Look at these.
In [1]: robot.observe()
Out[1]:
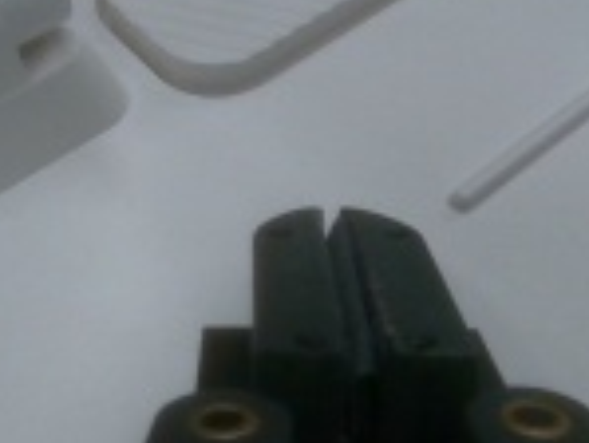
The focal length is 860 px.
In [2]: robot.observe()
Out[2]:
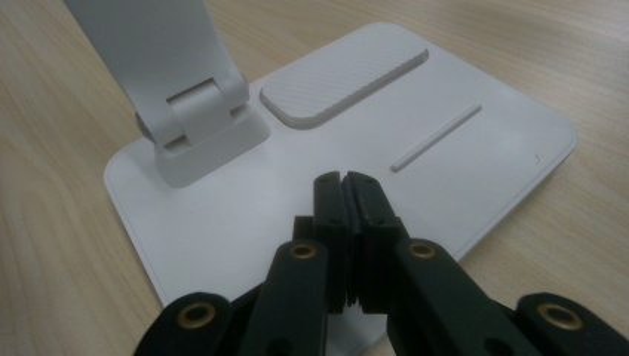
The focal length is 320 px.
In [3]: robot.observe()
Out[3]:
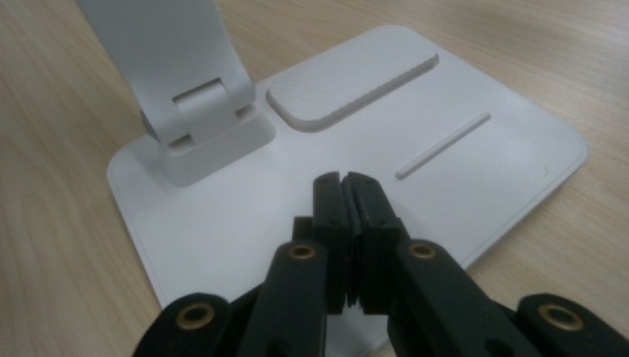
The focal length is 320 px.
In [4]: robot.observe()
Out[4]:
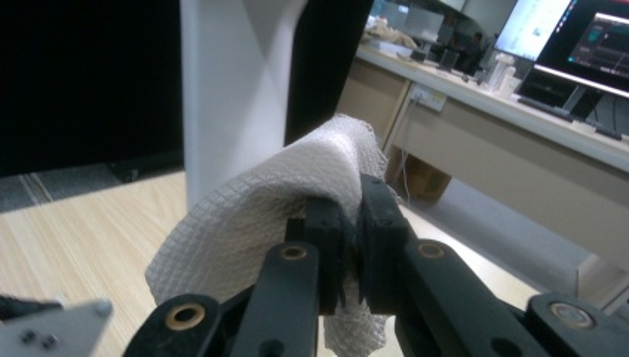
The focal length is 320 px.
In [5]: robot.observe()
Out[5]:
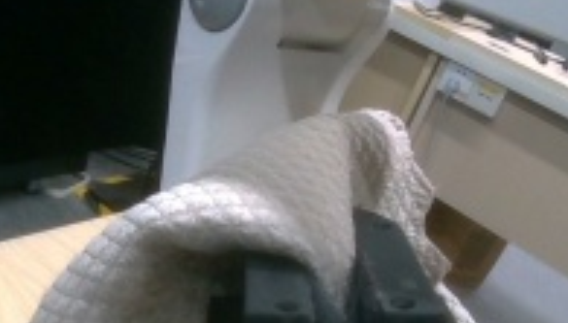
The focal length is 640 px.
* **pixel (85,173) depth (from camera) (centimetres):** 181
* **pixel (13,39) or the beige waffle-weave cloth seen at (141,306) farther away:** pixel (13,39)
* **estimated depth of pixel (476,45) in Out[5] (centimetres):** 167
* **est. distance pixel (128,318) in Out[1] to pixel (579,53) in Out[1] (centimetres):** 9
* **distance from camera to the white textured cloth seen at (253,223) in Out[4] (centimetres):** 10
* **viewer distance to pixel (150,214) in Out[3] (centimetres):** 12
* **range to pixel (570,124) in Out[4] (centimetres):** 140
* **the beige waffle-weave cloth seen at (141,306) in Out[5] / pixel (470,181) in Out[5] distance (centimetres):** 175
